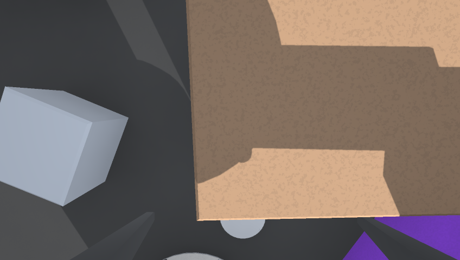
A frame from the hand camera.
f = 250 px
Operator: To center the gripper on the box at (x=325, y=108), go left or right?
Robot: right
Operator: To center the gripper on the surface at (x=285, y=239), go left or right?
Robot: right
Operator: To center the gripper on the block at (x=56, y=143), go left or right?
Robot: left
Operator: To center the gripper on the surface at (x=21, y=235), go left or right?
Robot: left
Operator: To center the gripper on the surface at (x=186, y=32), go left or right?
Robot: left
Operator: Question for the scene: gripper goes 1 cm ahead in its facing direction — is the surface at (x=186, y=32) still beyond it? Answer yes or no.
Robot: Yes
